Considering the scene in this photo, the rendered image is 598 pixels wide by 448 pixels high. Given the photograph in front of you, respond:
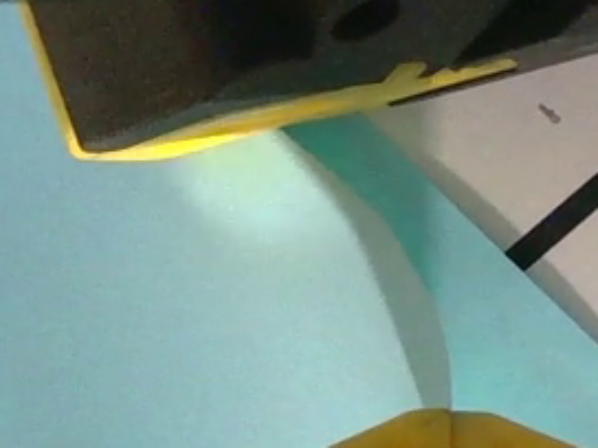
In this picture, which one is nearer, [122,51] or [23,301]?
[122,51]

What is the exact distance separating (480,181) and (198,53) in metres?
0.067

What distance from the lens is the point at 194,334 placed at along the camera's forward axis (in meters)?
0.140

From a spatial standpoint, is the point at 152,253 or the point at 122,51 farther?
the point at 152,253

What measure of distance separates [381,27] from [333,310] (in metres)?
0.069

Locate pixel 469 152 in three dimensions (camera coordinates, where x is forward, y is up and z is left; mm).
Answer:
(128, 11, -26)

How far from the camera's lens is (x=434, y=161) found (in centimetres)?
13.0

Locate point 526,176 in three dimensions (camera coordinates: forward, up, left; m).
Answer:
(0.125, 0.007, -0.034)

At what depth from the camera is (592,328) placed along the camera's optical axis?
0.120 m

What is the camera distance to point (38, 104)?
0.155 metres

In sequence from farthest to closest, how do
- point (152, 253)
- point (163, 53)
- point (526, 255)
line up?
1. point (152, 253)
2. point (526, 255)
3. point (163, 53)

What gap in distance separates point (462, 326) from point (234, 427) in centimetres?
3.8

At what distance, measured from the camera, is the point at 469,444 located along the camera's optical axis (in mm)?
83

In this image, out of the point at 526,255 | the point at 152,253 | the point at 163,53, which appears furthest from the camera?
the point at 152,253

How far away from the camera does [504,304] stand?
124 mm

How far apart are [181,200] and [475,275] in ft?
0.161

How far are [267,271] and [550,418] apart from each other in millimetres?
48

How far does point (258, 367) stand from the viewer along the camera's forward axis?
0.447 feet

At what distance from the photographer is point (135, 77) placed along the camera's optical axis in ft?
0.266

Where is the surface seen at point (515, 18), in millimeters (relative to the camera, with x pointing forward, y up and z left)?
(79, 19, -20)

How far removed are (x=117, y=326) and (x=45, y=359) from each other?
1.4cm

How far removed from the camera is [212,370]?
0.139 m
